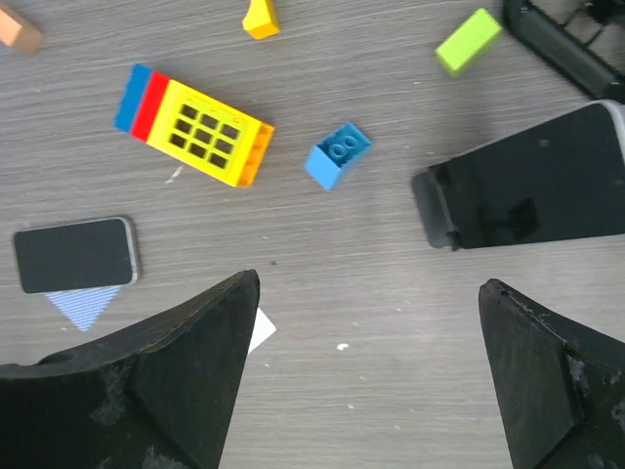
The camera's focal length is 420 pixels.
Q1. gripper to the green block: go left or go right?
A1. Right

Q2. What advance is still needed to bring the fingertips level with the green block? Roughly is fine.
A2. 264 mm

